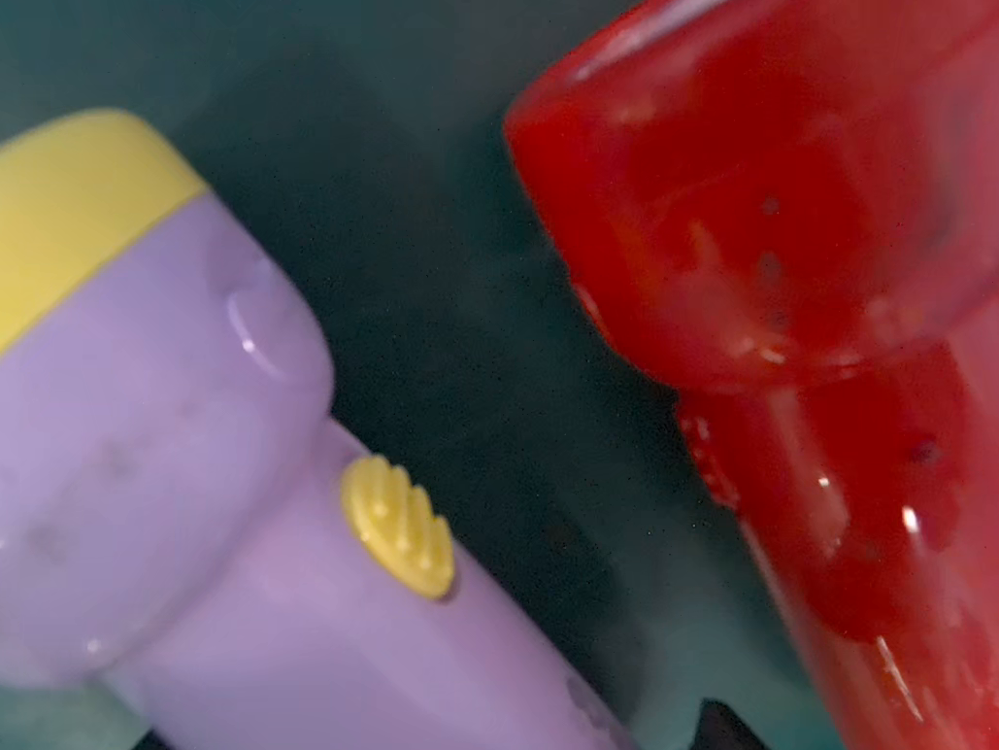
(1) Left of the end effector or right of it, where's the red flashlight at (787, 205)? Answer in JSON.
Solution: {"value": "right"}
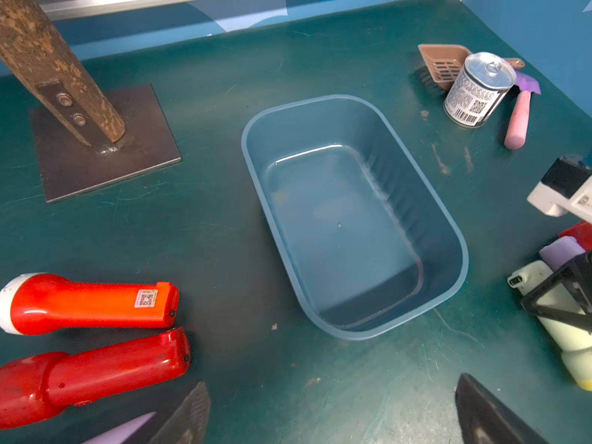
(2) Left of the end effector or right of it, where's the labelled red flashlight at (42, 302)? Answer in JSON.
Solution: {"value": "left"}
